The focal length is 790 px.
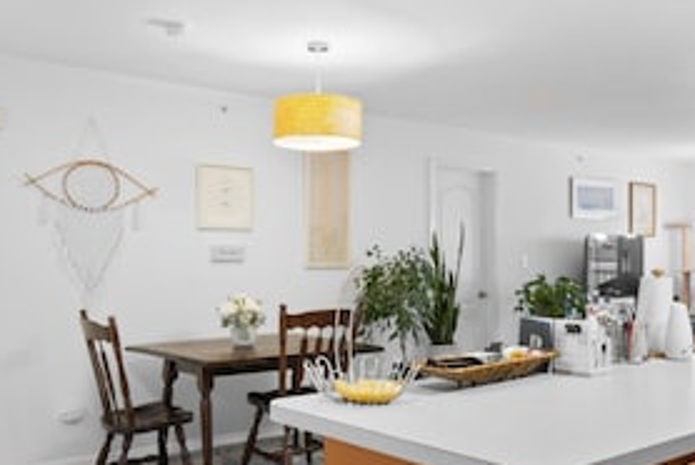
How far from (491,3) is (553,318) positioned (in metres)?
1.62

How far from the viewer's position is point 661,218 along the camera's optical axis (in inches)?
352

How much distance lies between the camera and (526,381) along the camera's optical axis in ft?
7.40

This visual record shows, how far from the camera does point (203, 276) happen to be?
4992 mm

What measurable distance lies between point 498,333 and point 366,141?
224cm

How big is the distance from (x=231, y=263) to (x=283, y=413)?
337 centimetres

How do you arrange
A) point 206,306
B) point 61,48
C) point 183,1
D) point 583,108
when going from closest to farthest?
point 183,1 → point 61,48 → point 206,306 → point 583,108

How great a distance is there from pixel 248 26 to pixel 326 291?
236cm

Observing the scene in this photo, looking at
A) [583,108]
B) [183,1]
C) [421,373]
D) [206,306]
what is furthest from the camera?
[583,108]

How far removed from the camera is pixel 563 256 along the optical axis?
7.58 metres

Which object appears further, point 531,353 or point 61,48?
point 61,48

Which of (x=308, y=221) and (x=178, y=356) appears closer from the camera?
(x=178, y=356)

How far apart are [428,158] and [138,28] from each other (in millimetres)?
3099

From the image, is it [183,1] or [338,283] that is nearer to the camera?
[183,1]

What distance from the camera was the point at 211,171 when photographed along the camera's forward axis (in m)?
5.06

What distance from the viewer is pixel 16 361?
4.23 m

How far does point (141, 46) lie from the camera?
4137 millimetres

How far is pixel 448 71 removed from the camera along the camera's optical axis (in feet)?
15.5

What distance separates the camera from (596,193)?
8.05m

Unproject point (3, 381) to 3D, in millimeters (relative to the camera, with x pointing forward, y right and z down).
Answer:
(4186, -1872, 814)

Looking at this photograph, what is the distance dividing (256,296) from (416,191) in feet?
5.74

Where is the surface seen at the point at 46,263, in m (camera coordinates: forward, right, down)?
(4.38, -1.69, 0.18)

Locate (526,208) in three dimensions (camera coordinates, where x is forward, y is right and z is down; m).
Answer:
(7.32, 1.63, -0.20)
